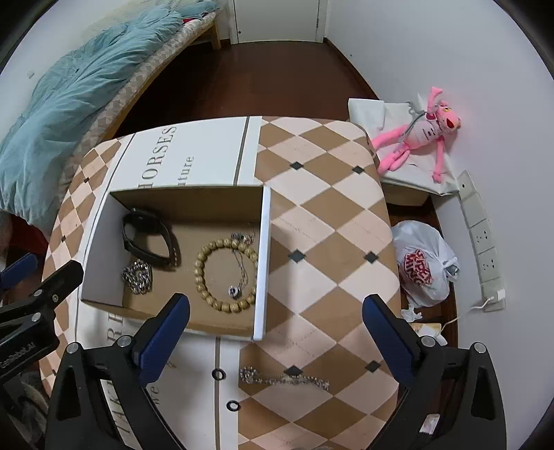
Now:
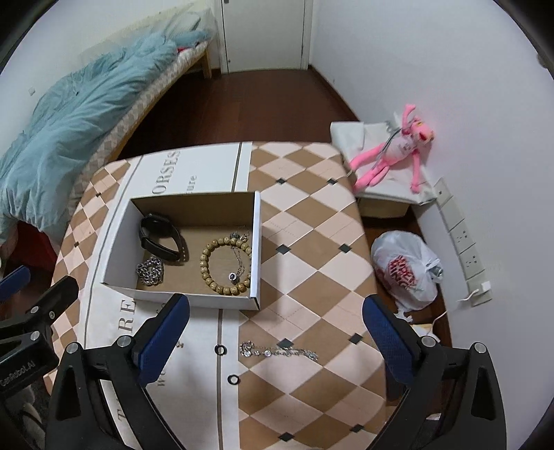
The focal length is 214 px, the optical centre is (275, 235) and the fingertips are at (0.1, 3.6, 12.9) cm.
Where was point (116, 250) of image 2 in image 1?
[95, 253]
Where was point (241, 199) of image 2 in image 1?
[246, 194]
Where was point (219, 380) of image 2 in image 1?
[217, 404]
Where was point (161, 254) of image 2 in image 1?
[147, 259]
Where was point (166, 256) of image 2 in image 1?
[153, 261]
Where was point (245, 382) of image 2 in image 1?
[246, 408]
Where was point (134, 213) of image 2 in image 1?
[115, 209]
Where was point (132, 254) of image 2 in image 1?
[114, 257]
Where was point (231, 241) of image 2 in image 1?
[232, 244]
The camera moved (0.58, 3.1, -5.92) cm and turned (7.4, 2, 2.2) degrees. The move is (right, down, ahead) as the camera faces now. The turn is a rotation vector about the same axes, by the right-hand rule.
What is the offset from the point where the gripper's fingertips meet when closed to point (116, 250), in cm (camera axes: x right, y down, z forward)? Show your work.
Match in image 1: (95, 253)
Lens distortion: too large to triangulate
Estimated depth ≈ 20.6 cm
Right of the camera ≈ -19.1 cm
Down from the camera ≈ 1.8 cm
Offset = (right, down, depth) − fingertips = (-19.1, 1.8, 20.6) − (0.1, 3.6, 12.9) = (-19.2, -1.8, 7.7) cm
If I closed now, would that point be between the fingertips? no
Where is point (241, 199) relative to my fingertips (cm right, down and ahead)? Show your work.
Match in image 1: (246, 194)
Lens distortion: small
Without the rotation = (246, 194) rotated by (-7.4, -2, -2.2) degrees = (238, 223)
Parallax in y = 223 − 199 = 24 px
Pixels from centre = 223 − 235 = -12 px
Depth = (focal length × move down − pixels from centre × move ahead) / parallax = (214 × 3.1 − (-12) × (-5.92)) / 24 = (663.4 − 71.04) / 24 = 592.36 / 24 = 24.7 cm
Right of the camera = (x − centre x) × depth / focal length = (241 − 275) × 24.7 / 214 = -3.9 cm
Down from the camera = (y − centre y) × depth / focal length = (199 − 235) × 24.7 / 214 = -4.2 cm
Offset = (right, down, depth) − fingertips = (-3.9, -4.2, 24.7) − (0.1, 3.6, 12.9) = (-4.0, -7.8, 11.8) cm
If I closed now, would that point be between the fingertips? no
